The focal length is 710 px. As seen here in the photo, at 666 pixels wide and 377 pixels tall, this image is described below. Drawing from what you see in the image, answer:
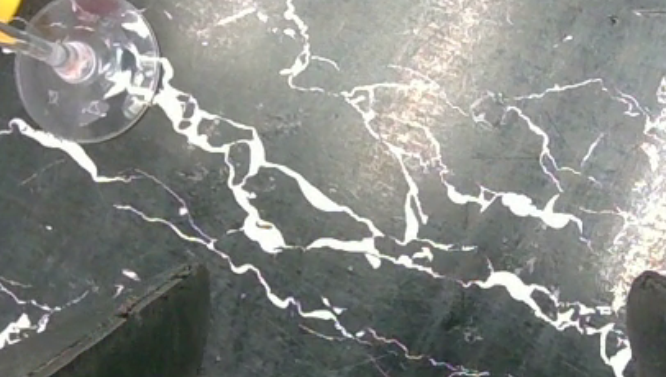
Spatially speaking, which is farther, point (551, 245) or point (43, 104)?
point (43, 104)

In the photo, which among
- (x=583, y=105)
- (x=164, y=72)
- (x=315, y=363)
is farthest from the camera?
(x=164, y=72)

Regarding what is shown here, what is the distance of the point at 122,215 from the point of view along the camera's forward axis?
1.089 ft

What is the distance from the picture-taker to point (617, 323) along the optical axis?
282mm

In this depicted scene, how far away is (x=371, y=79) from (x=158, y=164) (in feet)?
0.337

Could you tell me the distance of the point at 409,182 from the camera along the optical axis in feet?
0.996

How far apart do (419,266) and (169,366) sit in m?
0.182

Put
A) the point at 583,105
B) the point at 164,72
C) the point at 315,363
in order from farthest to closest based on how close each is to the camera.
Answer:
the point at 164,72, the point at 315,363, the point at 583,105

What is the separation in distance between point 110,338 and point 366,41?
22.5 cm

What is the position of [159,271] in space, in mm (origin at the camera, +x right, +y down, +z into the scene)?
(-75, 37, 327)

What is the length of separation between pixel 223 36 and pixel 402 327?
15.0 cm

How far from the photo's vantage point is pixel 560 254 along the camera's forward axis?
0.945 feet

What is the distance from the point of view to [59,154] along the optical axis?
34.0 cm

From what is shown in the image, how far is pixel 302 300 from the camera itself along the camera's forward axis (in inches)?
12.28

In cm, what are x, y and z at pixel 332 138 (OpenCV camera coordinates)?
(0.1, -2.2, 31.2)

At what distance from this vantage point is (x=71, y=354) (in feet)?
0.325

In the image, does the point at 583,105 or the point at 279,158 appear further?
the point at 279,158

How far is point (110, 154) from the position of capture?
1.097ft

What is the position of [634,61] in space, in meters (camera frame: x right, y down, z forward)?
(0.126, -0.053, 0.284)

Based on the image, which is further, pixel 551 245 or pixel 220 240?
pixel 220 240

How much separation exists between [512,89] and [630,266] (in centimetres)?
8.9

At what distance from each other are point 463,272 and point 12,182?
21.0cm

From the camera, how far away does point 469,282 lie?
29.6cm
